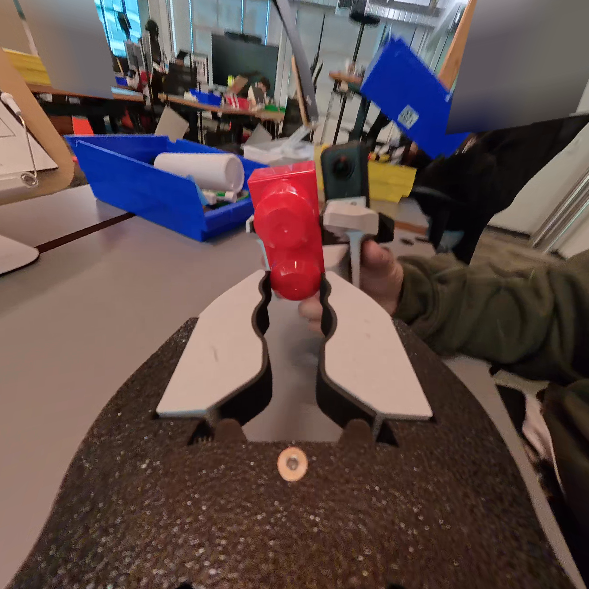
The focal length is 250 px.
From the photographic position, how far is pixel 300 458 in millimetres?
51

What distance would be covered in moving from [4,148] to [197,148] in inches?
14.17

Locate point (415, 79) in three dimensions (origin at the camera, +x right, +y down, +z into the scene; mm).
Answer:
(149, -265, 305)

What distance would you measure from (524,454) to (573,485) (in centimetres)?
4.0

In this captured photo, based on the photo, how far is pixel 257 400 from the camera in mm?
72

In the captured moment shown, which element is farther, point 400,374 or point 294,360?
point 294,360

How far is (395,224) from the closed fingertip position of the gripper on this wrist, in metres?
0.591

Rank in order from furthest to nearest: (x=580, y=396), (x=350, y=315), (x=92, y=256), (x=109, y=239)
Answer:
1. (x=109, y=239)
2. (x=92, y=256)
3. (x=580, y=396)
4. (x=350, y=315)

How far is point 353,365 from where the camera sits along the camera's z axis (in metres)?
0.074

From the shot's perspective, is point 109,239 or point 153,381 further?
point 109,239

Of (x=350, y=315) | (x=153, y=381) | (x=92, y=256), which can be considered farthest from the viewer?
(x=92, y=256)

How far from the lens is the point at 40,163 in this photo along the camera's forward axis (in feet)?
0.878

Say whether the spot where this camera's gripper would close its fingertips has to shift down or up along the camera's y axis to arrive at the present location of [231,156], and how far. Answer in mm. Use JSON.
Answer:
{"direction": "up", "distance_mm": 254}

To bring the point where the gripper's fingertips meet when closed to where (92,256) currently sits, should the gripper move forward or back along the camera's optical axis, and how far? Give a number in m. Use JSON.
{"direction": "forward", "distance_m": 0.197}

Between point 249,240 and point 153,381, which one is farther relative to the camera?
point 249,240

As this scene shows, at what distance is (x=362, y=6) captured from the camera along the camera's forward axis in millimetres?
4633

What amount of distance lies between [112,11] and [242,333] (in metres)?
8.047

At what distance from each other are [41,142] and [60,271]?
146 millimetres

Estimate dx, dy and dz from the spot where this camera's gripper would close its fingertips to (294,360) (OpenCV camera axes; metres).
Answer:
(0.000, 0.080, 0.114)

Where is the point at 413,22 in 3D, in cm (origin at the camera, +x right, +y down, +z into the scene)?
(217.3, -496.6, 451.8)

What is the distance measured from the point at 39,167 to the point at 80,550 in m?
0.376

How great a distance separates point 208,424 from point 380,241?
17.6 cm

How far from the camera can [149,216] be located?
440 mm

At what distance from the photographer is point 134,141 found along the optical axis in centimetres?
51.0

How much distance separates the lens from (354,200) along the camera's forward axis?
0.248m

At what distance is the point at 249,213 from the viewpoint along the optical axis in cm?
47.8

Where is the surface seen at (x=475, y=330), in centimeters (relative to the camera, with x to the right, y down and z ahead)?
(19.6, 3.9, 26.7)
